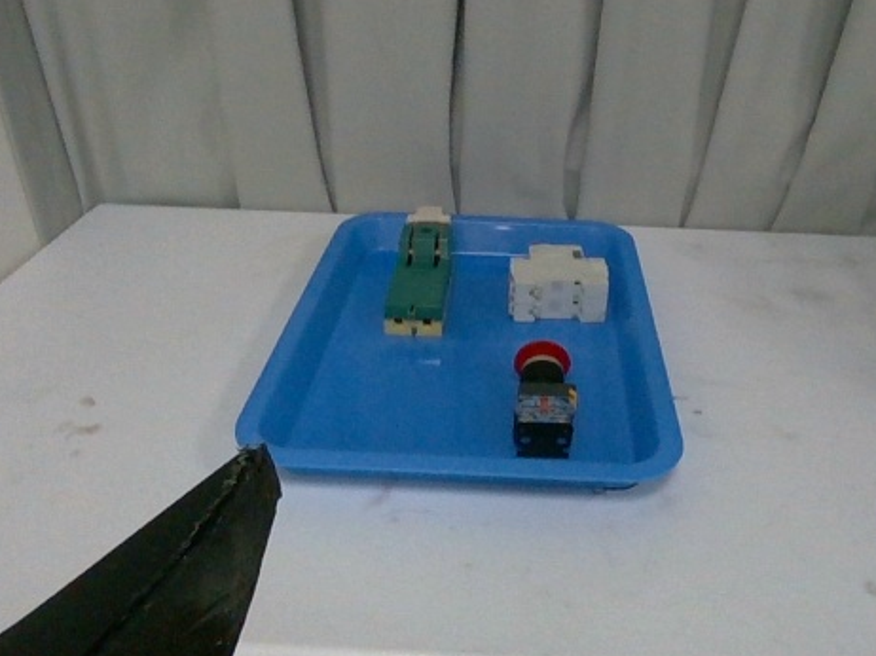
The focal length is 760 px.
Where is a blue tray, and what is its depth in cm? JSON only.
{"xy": [353, 400], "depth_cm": 51.5}
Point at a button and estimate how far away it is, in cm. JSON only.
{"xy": [543, 397], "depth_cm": 47.4}
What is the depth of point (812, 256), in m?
0.720
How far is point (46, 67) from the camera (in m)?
0.671
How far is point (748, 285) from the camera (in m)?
0.669
